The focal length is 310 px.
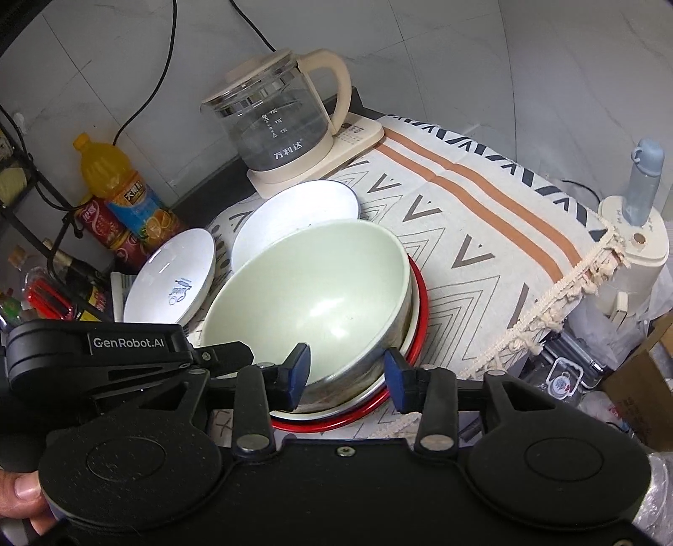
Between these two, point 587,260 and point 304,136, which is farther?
point 304,136

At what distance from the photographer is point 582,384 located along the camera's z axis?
1.963 ft

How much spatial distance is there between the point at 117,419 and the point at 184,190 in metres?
0.580

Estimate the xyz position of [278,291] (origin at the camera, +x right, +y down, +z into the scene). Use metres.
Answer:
(-0.050, 0.011, 0.226)

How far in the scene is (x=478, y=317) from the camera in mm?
257

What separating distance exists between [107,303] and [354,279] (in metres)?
0.441

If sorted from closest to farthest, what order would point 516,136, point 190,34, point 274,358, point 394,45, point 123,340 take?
1. point 123,340
2. point 274,358
3. point 190,34
4. point 394,45
5. point 516,136

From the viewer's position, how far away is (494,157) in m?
0.348

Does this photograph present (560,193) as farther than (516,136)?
No

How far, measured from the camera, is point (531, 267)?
26.2 centimetres

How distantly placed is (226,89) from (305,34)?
25.6 centimetres

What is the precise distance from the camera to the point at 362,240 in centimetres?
20.1

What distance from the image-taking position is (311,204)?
1.327 feet

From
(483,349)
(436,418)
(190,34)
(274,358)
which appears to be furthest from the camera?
(190,34)

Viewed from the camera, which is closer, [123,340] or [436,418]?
[436,418]

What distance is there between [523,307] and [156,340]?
27.4 cm

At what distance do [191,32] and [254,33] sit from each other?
0.113 m

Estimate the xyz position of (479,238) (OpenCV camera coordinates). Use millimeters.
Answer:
(137, -39, 300)

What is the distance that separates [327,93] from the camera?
0.552 meters

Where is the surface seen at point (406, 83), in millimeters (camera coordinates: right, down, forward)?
(141, -445, 614)

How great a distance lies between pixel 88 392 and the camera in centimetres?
8.4

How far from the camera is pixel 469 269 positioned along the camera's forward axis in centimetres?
28.5

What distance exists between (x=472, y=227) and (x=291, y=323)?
21.3 centimetres
